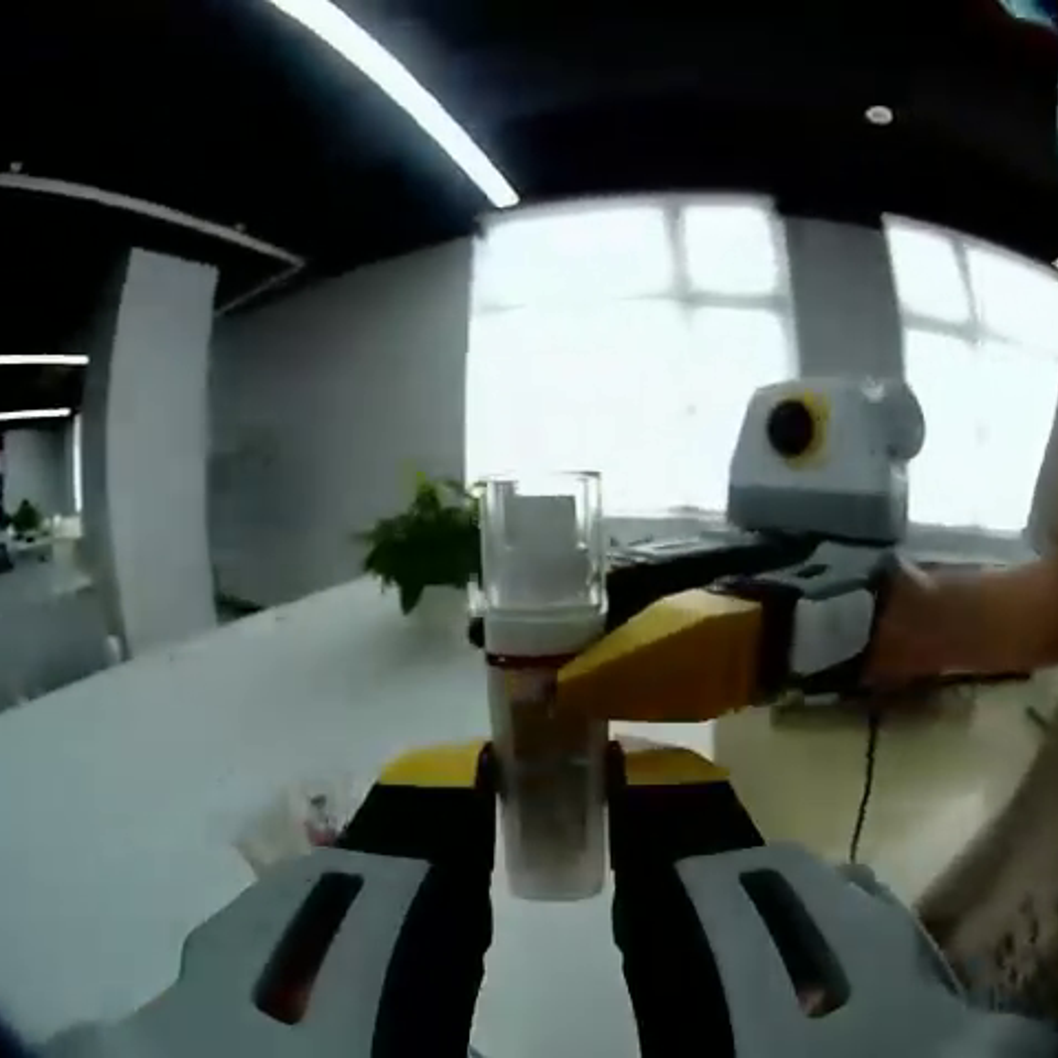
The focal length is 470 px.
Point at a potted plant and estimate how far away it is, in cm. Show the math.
Pixel: (426, 545)
Edge pixels: (401, 512), (466, 585)
Size in pixels = √((466 − 401)² + (585 − 512)²) = 98 px
Physical size ≈ 21.6 cm
Distance = focal length × physical size / size in pixels = 470 × 21.6 / 98 = 103.6 cm
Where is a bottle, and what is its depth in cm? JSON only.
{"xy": [543, 534], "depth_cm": 9.3}
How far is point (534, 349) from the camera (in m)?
2.301
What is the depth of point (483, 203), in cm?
217.7
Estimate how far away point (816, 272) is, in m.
1.747
